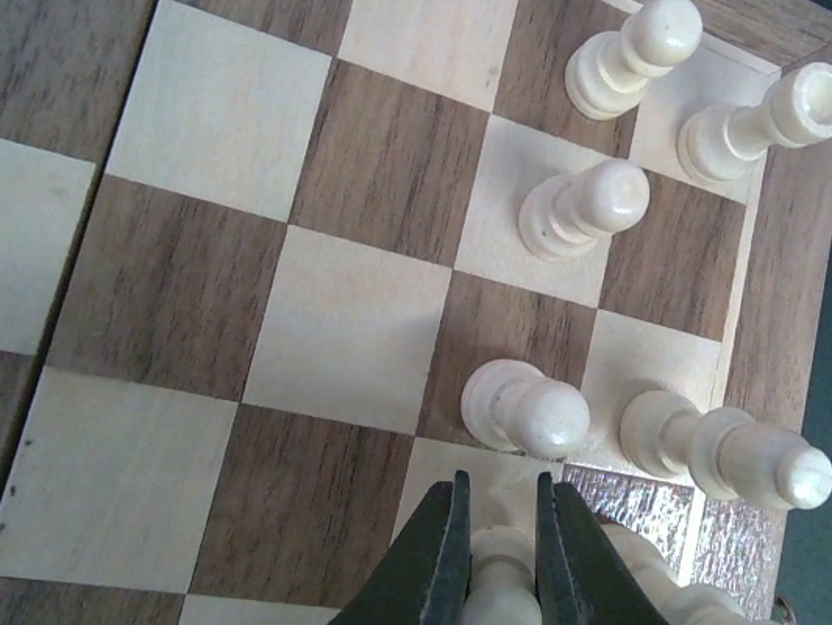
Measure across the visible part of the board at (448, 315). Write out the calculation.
Physical size ≈ 14.1 cm
Opposite edges: (78, 258), (806, 372)
Size in pixels = √((806 - 78)² + (372 - 258)²) = 737 px
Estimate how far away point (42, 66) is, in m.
0.09
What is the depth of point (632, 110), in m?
0.12
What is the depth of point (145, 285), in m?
0.10
